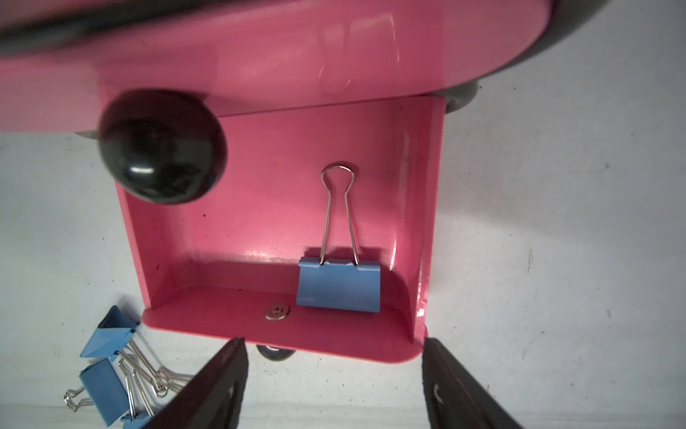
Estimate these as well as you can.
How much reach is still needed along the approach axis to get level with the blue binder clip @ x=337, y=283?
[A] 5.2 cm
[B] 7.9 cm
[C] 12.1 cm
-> A
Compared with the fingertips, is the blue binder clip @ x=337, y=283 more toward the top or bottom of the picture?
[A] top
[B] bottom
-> A
